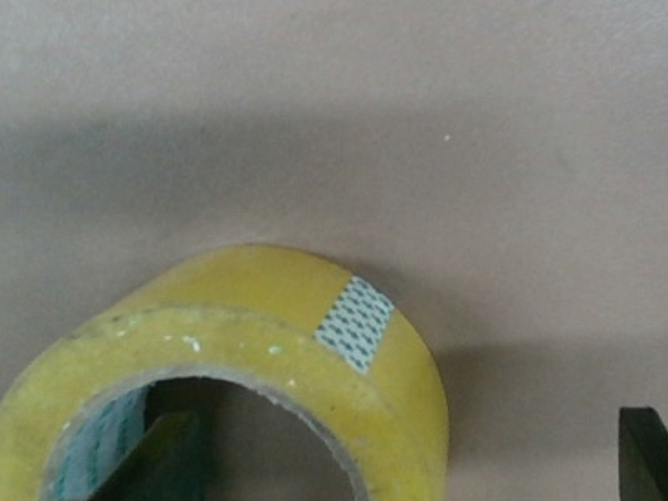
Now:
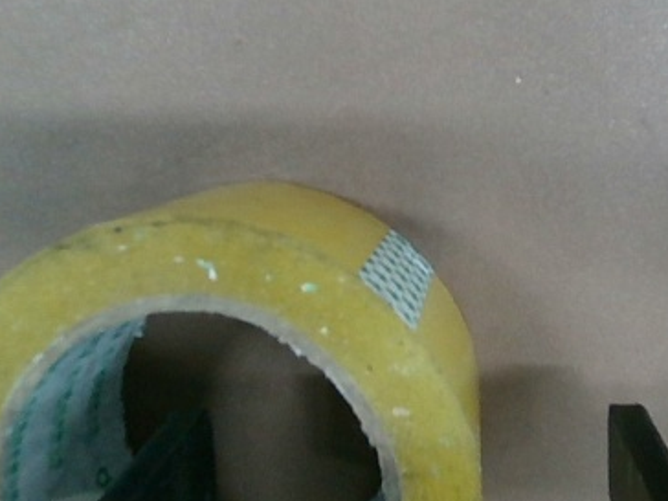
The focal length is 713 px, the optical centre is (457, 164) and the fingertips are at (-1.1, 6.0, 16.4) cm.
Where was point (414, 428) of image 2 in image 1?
[374, 452]
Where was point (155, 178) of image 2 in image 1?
[148, 252]
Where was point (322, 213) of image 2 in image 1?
[287, 277]
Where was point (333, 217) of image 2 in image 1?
[297, 278]
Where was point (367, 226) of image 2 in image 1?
[330, 279]
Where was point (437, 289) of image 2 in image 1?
[396, 322]
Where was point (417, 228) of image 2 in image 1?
[377, 269]
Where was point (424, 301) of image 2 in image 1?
[379, 342]
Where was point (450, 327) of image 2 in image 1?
[406, 359]
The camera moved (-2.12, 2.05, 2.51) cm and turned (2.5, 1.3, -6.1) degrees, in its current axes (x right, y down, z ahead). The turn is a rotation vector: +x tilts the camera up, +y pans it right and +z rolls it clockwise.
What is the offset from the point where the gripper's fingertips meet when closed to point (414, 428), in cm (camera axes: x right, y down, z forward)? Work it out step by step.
Match in image 1: (374, 452)
Lens distortion: small
With the camera's turn undone = (374, 452) rotated by (-2.5, -1.3, 6.1) degrees = (323, 478)
Shift in x = 323 - 414 = -91 px
Pixels from centre = 323 - 457 = -134 px
Depth = (focal length * move right - pixels from centre * move ahead) / shift = (713 * (-2.12) - (-134) * 2.51) / (-91) = (-1511.56 - (-336.34)) / (-91) = -1175.22 / (-91) = 12.9 cm
Right of the camera = (x - centre x) * depth / focal length = (414 - 457) * 12.9 / 713 = -0.8 cm
Down from the camera = (y - centre y) * depth / focal length = (428 - 164) * 12.9 / 713 = 4.8 cm
From the fingertips = (right, down, depth) - fingertips = (-0.8, 4.8, 12.9) - (-1.1, 6.0, 16.4) = (0.3, -1.2, -3.5) cm
Between the fingers? maybe
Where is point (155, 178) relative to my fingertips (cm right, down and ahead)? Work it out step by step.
Match in image 1: (148, 252)
Lens distortion: small
With the camera's turn undone = (148, 252) rotated by (-2.5, -1.3, 6.1) degrees = (117, 250)
Shift in y = 250 - 178 = 72 px
Pixels from centre = 250 - 164 = 86 px
Depth = (focal length * move down - pixels from centre * move ahead) / shift = (713 * 2.05 - 86 * 2.51) / 72 = (1461.65 - 215.86) / 72 = 1245.79 / 72 = 17.3 cm
Right of the camera = (x - centre x) * depth / focal length = (155 - 457) * 17.3 / 713 = -7.3 cm
Down from the camera = (y - centre y) * depth / focal length = (178 - 164) * 17.3 / 713 = 0.3 cm
From the fingertips = (right, down, depth) - fingertips = (-7.3, 0.3, 17.3) - (-1.1, 6.0, 16.4) = (-6.2, -5.7, 0.9) cm
Between the fingers? no
